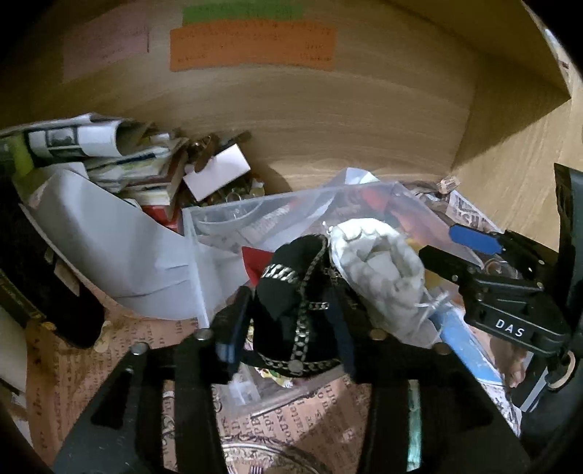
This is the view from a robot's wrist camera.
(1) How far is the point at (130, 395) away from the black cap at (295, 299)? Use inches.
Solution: The distance is about 3.8 in.
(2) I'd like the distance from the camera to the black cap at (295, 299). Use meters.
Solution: Roughly 0.124 m.
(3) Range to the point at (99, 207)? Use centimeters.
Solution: 14.4 cm or so.
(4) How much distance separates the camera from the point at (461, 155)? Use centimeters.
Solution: Estimated at 34.6 cm.
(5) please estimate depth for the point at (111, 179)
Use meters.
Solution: Somewhere near 0.145 m.
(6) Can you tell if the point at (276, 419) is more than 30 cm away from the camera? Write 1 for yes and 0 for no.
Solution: 0
